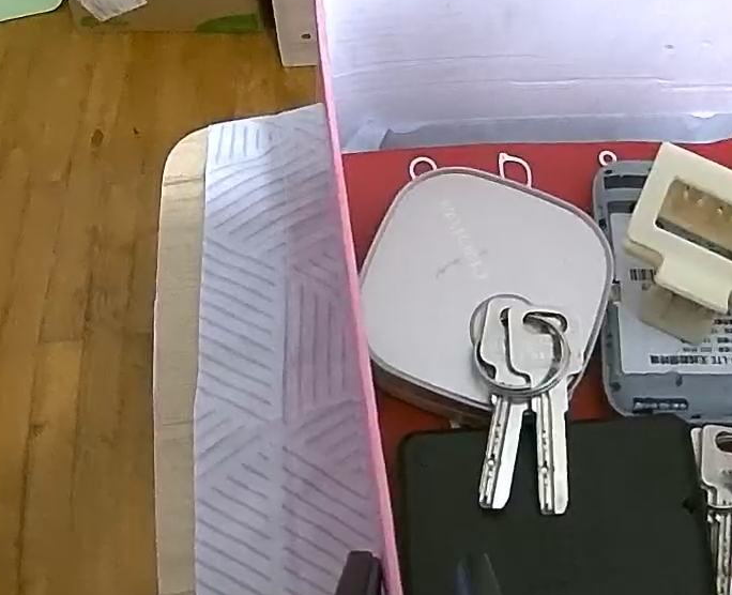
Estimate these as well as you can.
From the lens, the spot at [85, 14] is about 1353 millimeters away.
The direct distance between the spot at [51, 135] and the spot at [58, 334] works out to 394 millimeters.
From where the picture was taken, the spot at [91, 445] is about 1003 millimeters away.
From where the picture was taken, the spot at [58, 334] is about 1090 millimeters away.
